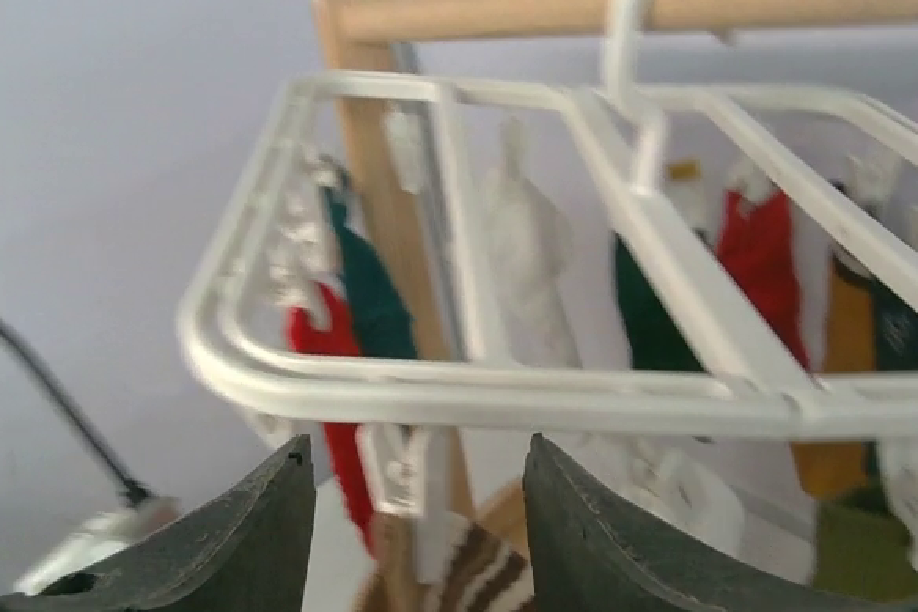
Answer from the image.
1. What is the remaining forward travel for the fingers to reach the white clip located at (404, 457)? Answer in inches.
Around 1.3 inches.
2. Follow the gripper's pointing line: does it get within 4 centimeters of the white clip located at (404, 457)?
No.
